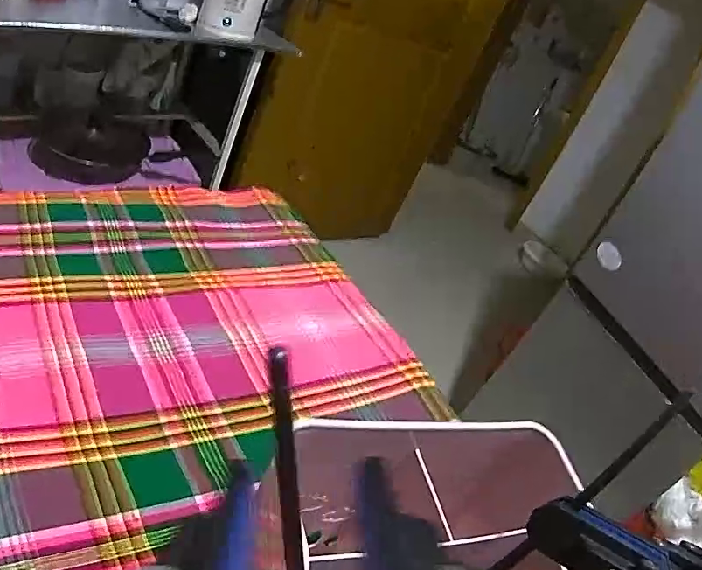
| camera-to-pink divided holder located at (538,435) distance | 251 millimetres |
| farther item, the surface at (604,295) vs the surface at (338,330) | the surface at (604,295) |
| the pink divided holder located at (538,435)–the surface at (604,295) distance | 890 millimetres |
